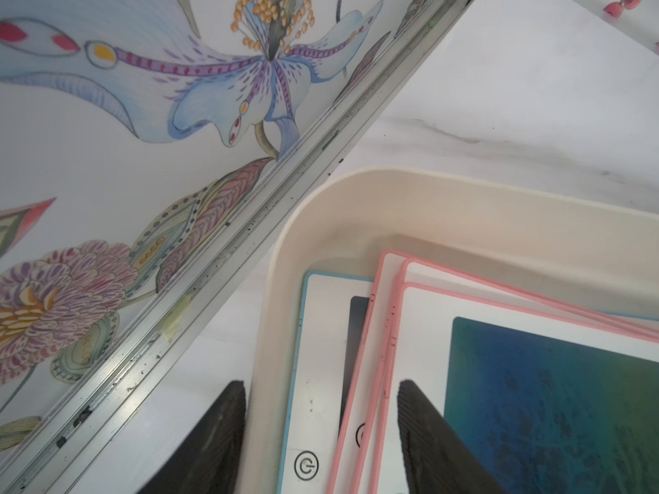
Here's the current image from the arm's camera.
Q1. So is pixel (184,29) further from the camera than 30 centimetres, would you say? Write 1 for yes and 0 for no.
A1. 0

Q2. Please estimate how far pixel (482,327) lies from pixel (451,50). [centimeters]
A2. 20.4

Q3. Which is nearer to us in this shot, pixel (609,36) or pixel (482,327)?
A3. pixel (482,327)

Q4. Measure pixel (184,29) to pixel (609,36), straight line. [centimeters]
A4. 33.2

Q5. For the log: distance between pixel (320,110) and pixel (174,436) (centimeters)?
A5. 25.0

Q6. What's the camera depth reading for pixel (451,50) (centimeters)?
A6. 22.2

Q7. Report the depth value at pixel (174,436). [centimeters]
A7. 15.8

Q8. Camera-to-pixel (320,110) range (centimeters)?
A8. 25.1

